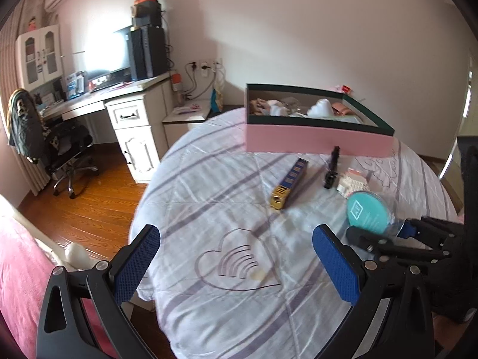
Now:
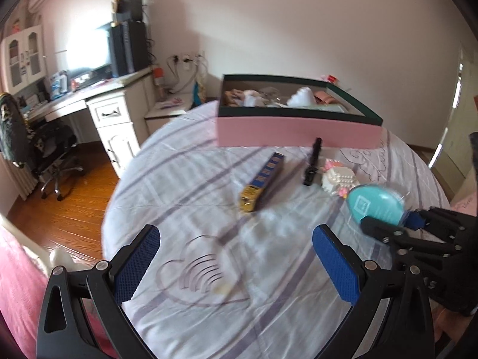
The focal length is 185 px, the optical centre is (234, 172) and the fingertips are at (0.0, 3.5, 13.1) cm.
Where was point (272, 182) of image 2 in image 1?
[297, 184]
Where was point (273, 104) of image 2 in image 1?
[295, 114]
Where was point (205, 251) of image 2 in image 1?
[241, 243]
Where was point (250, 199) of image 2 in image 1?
[280, 197]
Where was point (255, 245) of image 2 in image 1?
[285, 238]
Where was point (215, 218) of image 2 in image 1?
[249, 214]
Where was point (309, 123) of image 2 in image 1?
[328, 133]
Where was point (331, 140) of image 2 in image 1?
[348, 149]
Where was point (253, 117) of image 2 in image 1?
[278, 126]
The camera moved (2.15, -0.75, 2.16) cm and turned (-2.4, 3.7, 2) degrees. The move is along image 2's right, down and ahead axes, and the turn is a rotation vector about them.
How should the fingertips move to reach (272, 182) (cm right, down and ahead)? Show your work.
In image 1: (297, 184)
Lens distortion: too large to triangulate
Estimated depth: about 20.2 cm
Right of the camera = (x - centre x) * depth / focal length = (272 - 234) * 20.2 / 185 = 4.1 cm
Down from the camera = (y - centre y) * depth / focal length = (182 - 172) * 20.2 / 185 = 1.1 cm
From the fingertips = (right, down, depth) - fingertips = (4.1, 1.1, 20.2) - (0.0, 3.5, 13.1) = (4.1, -2.4, 7.1) cm
Between the fingers? no
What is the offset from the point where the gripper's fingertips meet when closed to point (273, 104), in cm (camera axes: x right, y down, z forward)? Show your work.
In image 1: (295, 114)
Lens distortion: small
Corrected for the turn = (295, 114) rotated by (2.4, -3.7, -2) degrees = (281, 105)
Shift in x = 281 - 273 = 8 px, too small to triangulate
Estimated depth: about 32.2 cm
Right of the camera: about 7.3 cm
Down from the camera: about -12.7 cm
From the fingertips = (right, down, depth) - fingertips = (7.3, -12.7, 32.2) - (0.0, 3.5, 13.1) = (7.3, -16.2, 19.1) cm
Between the fingers? no
